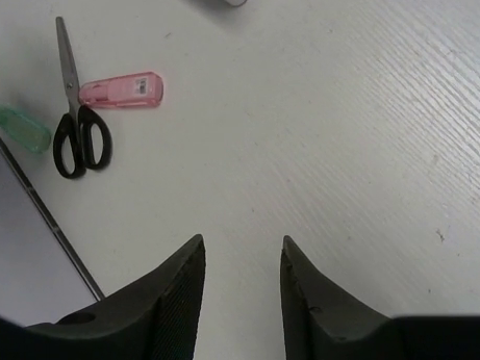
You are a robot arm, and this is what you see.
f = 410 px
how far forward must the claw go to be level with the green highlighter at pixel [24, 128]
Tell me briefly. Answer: 21.9 cm forward.
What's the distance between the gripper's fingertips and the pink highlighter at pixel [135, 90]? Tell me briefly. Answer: 23.8 cm.
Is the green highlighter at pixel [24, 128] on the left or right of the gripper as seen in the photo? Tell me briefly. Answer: The answer is left.
